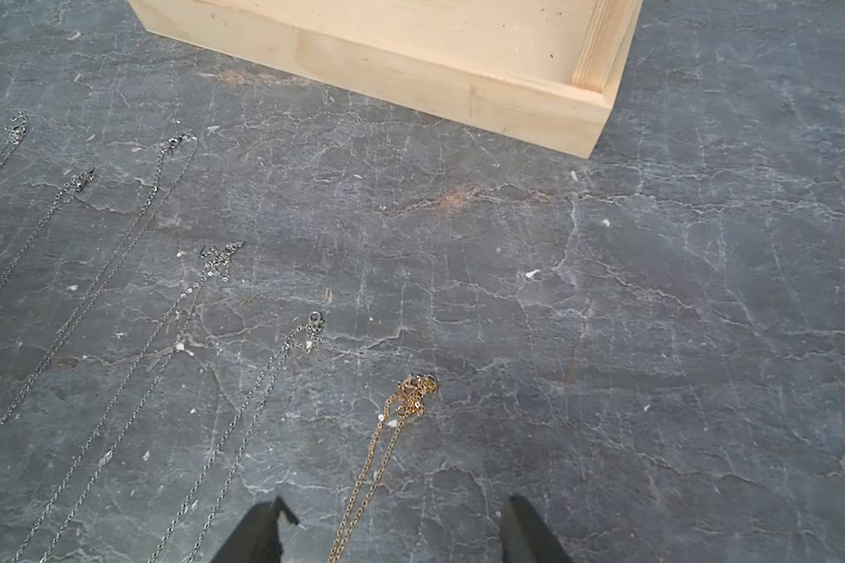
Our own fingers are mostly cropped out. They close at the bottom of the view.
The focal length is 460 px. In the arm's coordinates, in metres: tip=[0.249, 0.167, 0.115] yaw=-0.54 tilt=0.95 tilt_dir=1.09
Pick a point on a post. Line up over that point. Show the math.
Post: pixel (595, 74)
Where the gripper would land: (413, 538)
Offset right in the image ≈ 0.094 m
Offset up in the image ≈ 0.188 m
Image right, in the arm's axes = (cos(yaw), sin(yaw)) = (cos(-0.54), sin(-0.54)) = (0.858, -0.514)
Image up, in the arm's axes = (-sin(yaw), cos(yaw)) = (0.514, 0.858)
Move = offset right × image right + offset up × image up = 0.094 × (0.858, -0.514) + 0.188 × (0.514, 0.858) = (0.177, 0.113) m
Goal = tip + move = (0.249, 0.167) + (0.177, 0.113) = (0.426, 0.280) m
Distance to move = √(0.177² + 0.113²) = 0.210 m
Lined up before the move (within 0.02 m)? 0.210 ≥ 0.02, so no
